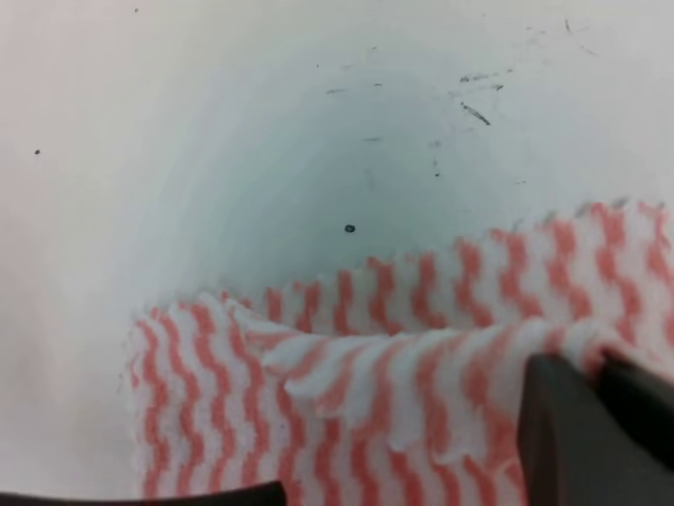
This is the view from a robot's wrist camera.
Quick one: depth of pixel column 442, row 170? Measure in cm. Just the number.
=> 22.4
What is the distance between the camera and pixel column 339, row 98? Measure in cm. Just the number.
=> 25.0
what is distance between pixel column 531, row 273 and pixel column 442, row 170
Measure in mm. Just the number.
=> 49
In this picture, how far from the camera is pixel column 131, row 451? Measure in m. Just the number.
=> 0.238
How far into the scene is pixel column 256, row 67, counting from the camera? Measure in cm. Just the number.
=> 27.0
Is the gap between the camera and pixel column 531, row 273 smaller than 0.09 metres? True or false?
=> false
